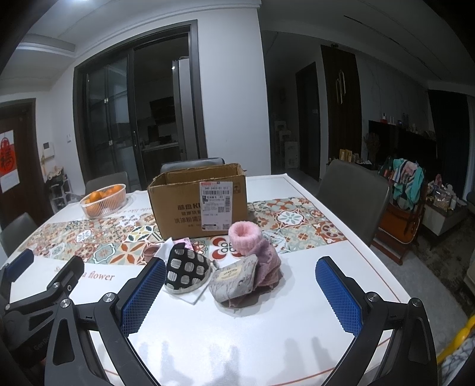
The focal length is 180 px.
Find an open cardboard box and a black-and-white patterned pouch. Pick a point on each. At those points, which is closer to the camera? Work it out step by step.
Open cardboard box: at (196, 201), depth ≈ 40.7 cm
Black-and-white patterned pouch: at (187, 269), depth ≈ 28.8 cm
Compare the depths: 28.8 < 40.7
Answer: black-and-white patterned pouch
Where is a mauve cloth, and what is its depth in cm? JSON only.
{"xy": [269, 264], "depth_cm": 27.5}
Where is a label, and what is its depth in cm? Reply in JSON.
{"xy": [229, 272], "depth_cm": 29.1}
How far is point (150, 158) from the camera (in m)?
3.354
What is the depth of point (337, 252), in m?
0.354
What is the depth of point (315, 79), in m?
2.277
